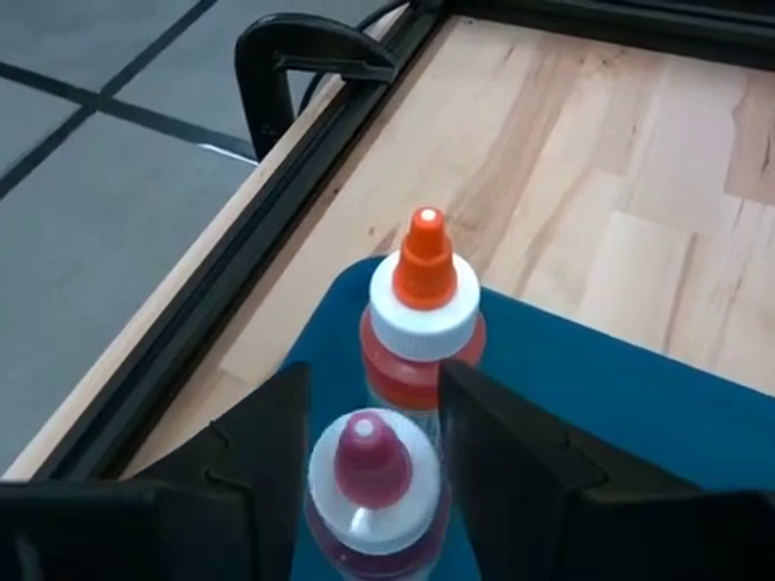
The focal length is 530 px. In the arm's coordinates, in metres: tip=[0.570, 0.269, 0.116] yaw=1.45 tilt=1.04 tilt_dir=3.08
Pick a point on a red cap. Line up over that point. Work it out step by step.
Red cap: pixel (370, 462)
Where the gripper would land: (391, 530)
Gap right in the picture ≈ -0.003 m
Gap up in the picture ≈ -0.015 m (measured parallel to the ground, though from here the point appears above the landing spot)
Picture right, in the arm's axes = (cos(yaw), sin(yaw)) = (cos(1.45), sin(1.45)) = (0.121, 0.993)
Picture up, in the arm's axes = (-sin(yaw), cos(yaw)) = (-0.993, 0.121)
Move = gap right × picture right + gap up × picture up = -0.003 × (0.121, 0.993) + (-0.015) × (-0.993, 0.121) = (0.015, -0.005) m
Goal = tip + move = (0.570, 0.269) + (0.015, -0.005) = (0.585, 0.264) m
Length of the move = √(0.015² + (-0.005)²) = 0.016 m
Already lined up (within 0.02 m)? 0.016 < 0.02, so yes
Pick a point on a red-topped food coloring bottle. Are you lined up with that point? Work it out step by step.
Red-topped food coloring bottle: pixel (420, 328)
Where the gripper would land: (391, 530)
Gap right in the picture ≈ 0.010 m
Gap up in the picture ≈ 0.016 m
Picture right, in the arm's axes = (cos(yaw), sin(yaw)) = (cos(1.45), sin(1.45)) = (0.121, 0.993)
Picture up, in the arm's axes = (-sin(yaw), cos(yaw)) = (-0.993, 0.121)
Move = gap right × picture right + gap up × picture up = 0.010 × (0.121, 0.993) + 0.016 × (-0.993, 0.121) = (-0.015, 0.012) m
Goal = tip + move = (0.570, 0.269) + (-0.015, 0.012) = (0.555, 0.281) m
Length of the move = √((-0.015)² + 0.012²) = 0.019 m
Lined up (within 0.02 m)? 0.019 < 0.02, so yes
